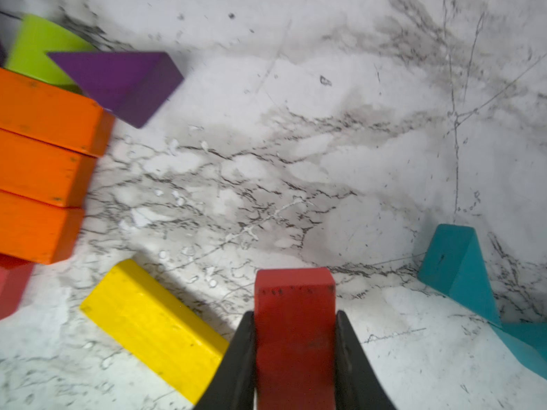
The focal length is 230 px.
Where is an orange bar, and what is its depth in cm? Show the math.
Position in the image: (61, 120)
Edge pixels: (27, 136), (44, 83)
Apparent span = sqrt((44 - 27)**2 + (136 - 83)**2) = 56 px
Physical span ~ 2.9 cm
Depth = focal length * physical span / apparent span = 230 * 2.9 / 56 = 11.9 cm
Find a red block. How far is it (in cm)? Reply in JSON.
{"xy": [295, 295], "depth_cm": 8.4}
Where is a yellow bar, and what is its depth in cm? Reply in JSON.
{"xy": [130, 306], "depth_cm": 12.9}
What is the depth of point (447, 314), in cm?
16.4
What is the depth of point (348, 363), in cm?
6.8
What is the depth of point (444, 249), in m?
0.15
